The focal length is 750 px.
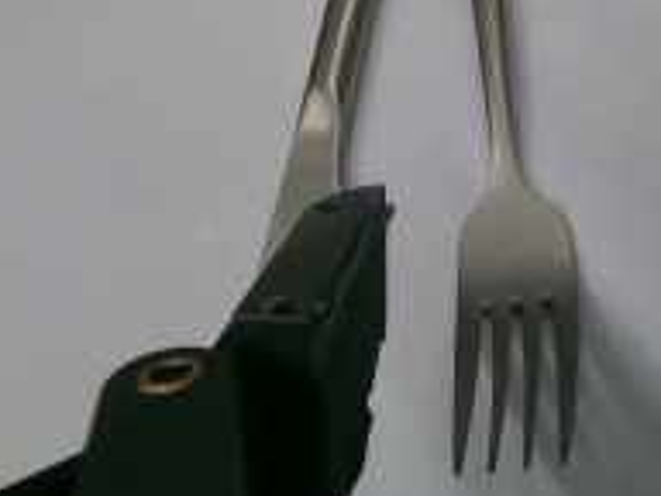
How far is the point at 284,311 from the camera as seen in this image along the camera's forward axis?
0.076 meters

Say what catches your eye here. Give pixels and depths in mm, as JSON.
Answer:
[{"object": "fork", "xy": [511, 239], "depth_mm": 146}]

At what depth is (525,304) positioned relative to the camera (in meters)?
0.139

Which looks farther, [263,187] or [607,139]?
[263,187]

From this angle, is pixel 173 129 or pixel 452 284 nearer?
pixel 452 284

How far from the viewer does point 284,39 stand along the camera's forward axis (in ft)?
0.629

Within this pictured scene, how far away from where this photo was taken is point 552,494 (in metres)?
0.126

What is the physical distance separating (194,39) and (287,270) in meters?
0.138

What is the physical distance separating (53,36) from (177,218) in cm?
8.1

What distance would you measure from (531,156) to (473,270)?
0.091 ft

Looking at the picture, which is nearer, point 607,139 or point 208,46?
point 607,139

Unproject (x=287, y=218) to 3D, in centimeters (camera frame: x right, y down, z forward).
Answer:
(-0.8, -0.7, 16.8)

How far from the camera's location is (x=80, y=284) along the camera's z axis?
185 millimetres

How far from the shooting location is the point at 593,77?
153 mm

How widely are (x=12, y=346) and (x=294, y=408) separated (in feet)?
0.429

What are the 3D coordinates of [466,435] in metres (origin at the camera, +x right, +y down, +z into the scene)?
(0.025, 0.034, 0.136)

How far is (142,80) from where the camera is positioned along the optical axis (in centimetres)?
20.5

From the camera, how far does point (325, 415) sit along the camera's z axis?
7.2cm
